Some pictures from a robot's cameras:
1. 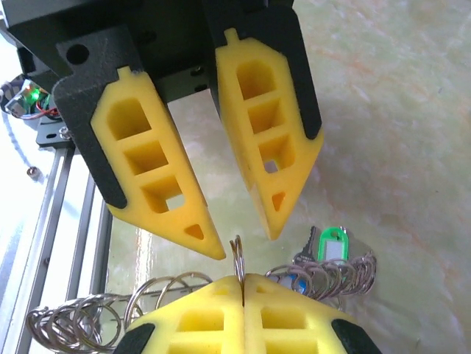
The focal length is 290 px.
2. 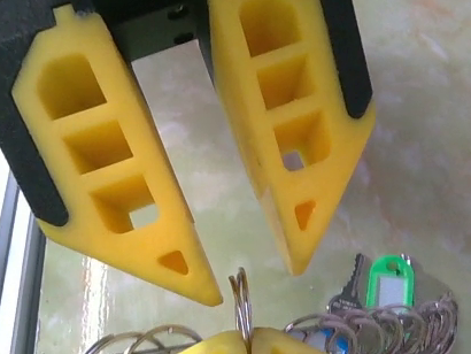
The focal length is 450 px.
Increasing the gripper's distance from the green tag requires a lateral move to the left.
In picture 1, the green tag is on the right.
